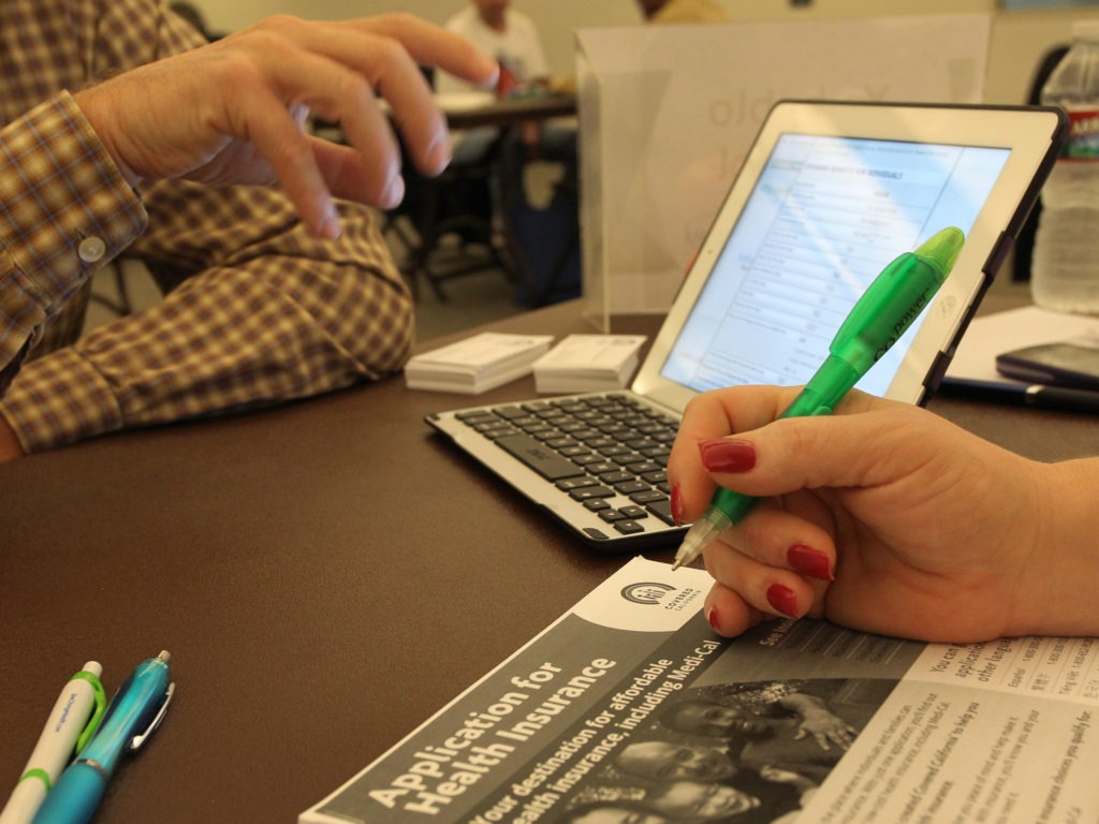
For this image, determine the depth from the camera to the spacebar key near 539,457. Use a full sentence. The distance between the lens and the spacebar key near 539,457 is 0.757 m.
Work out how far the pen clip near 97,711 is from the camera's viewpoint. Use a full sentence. The distance from the camera to the pen clip near 97,711 is 0.574 m.
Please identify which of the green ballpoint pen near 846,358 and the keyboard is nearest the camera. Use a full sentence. Looking at the green ballpoint pen near 846,358 and the keyboard, the camera sits closer to the green ballpoint pen.
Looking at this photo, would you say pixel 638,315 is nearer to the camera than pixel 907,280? no
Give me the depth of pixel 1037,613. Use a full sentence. The z-distance from the camera to pixel 1037,613 is 0.584 m.
